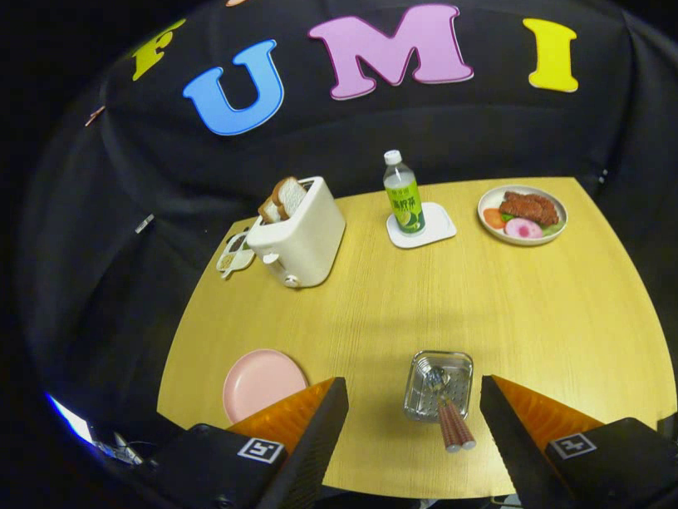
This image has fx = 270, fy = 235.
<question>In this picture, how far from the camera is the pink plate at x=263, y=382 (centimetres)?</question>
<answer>44.9 cm</answer>
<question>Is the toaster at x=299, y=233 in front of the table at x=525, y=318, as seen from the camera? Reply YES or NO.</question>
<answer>NO</answer>
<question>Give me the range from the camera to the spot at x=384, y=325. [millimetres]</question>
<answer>438 mm</answer>
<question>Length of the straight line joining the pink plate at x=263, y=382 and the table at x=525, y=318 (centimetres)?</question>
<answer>47.6 cm</answer>
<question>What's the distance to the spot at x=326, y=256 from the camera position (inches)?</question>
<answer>22.9 in</answer>
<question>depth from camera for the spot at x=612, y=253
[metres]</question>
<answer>0.310 m</answer>
